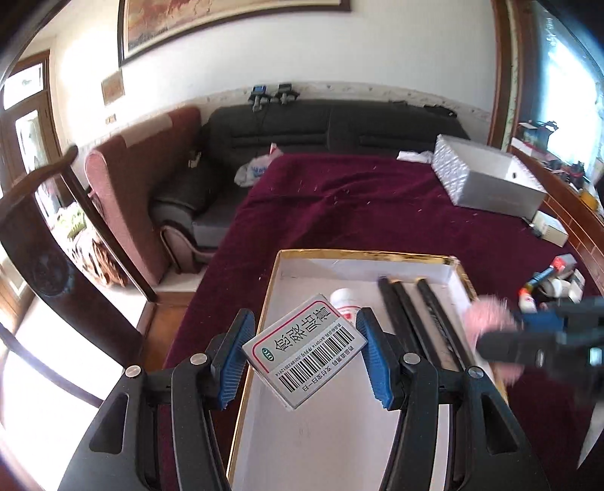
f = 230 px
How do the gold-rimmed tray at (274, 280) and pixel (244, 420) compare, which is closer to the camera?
pixel (244, 420)
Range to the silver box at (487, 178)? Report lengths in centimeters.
around 33.2 centimetres
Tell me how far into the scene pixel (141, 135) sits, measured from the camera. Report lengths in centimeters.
around 82.3 centimetres
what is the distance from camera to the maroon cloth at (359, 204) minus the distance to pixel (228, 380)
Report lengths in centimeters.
around 32.7 centimetres
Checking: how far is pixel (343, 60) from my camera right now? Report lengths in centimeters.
around 108.7 centimetres
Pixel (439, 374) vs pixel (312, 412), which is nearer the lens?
pixel (439, 374)
